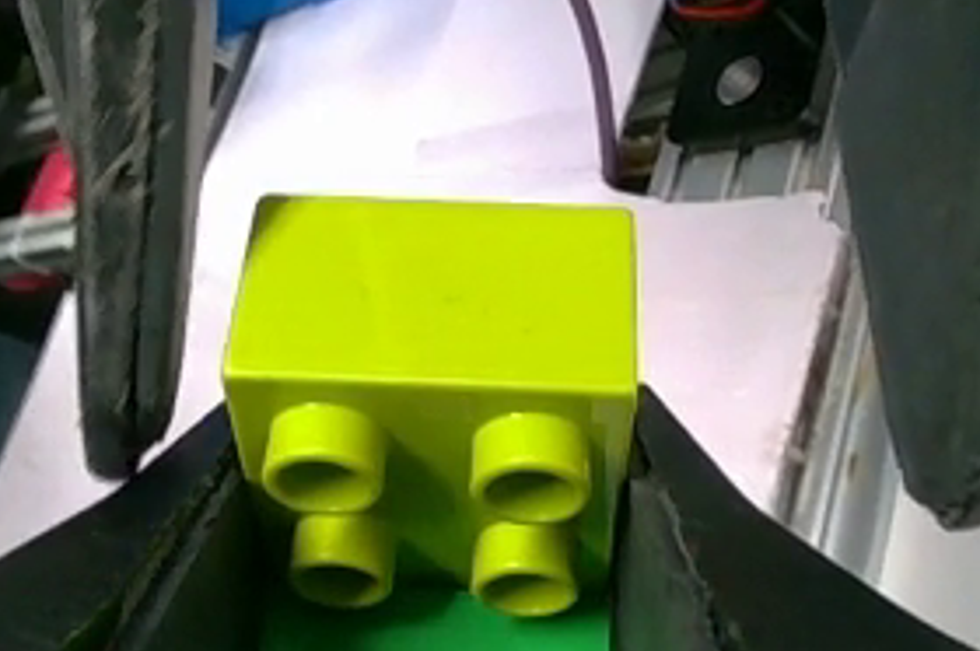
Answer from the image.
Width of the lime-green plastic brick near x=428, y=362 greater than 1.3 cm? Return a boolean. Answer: True
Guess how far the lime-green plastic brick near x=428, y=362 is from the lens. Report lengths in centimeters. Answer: 10.3 cm.
